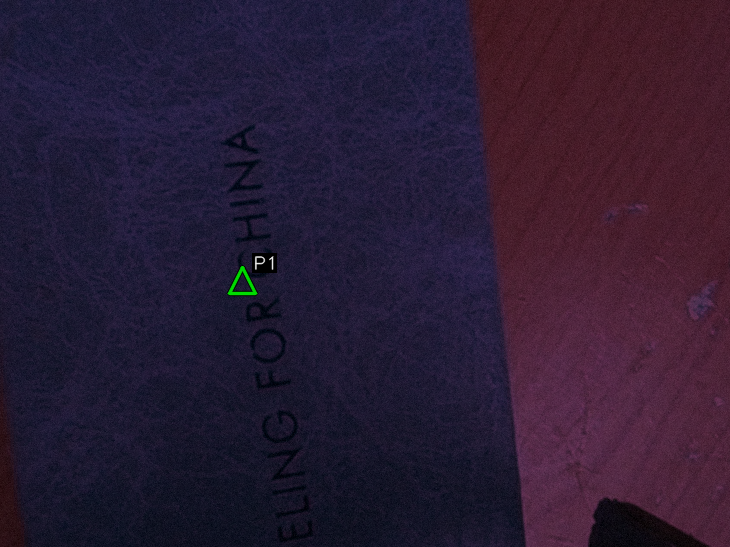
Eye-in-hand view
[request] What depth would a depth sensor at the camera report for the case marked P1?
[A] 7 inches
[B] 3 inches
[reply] B
